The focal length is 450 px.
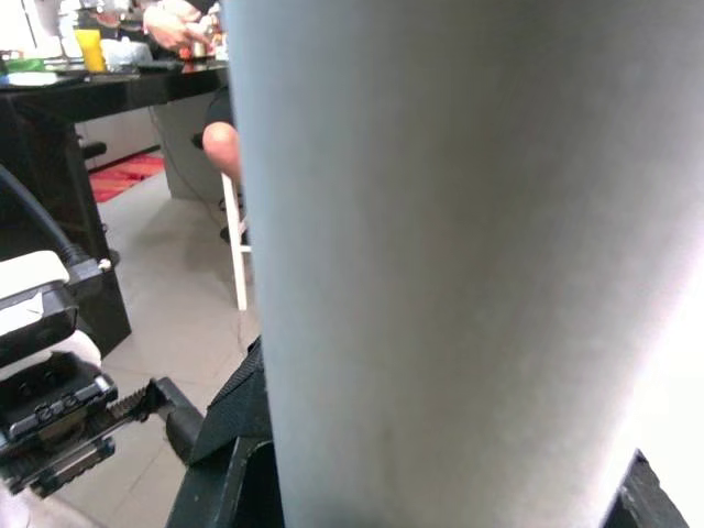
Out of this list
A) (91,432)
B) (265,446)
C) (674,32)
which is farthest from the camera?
(91,432)

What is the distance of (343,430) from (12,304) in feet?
0.53

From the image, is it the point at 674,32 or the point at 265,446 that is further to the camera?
the point at 265,446

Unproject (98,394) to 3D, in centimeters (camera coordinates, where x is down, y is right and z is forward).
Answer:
(5.7, -11.0, 19.0)

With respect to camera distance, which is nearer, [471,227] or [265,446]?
[471,227]

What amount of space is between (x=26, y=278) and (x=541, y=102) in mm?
191

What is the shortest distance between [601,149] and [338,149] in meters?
0.02

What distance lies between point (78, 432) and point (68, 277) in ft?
0.22

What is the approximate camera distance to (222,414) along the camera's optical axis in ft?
0.23

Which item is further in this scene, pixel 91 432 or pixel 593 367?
pixel 91 432

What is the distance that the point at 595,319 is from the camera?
0.04 meters

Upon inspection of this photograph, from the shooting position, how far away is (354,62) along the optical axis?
1.51 inches

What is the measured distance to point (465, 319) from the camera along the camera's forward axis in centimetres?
4.4

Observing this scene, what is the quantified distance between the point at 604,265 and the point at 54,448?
0.22 meters

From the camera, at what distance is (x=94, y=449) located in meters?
0.18

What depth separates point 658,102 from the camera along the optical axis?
38 millimetres

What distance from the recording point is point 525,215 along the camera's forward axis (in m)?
0.04

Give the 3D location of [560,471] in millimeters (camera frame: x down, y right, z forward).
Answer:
(25, 24, 54)

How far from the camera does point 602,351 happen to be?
0.155 feet

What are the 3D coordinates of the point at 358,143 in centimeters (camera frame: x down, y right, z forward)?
(-1.0, 0.0, 4.0)

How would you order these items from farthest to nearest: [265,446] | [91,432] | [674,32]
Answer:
[91,432] → [265,446] → [674,32]

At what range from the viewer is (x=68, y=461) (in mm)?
180
